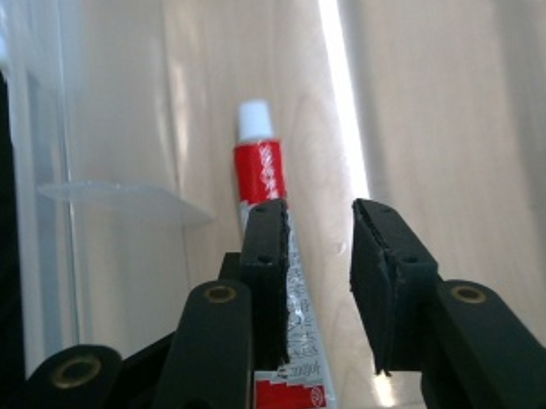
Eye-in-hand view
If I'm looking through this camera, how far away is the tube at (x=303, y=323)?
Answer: 6.8 inches
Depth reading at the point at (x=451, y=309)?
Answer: 2.6 inches
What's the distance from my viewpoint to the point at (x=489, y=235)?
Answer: 7.0 inches
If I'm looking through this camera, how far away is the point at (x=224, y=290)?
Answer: 2.9 inches
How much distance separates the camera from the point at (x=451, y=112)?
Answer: 7.3 inches
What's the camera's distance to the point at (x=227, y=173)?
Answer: 7.3 inches
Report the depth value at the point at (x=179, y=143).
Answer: 7.4 inches
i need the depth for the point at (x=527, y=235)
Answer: 7.0 inches
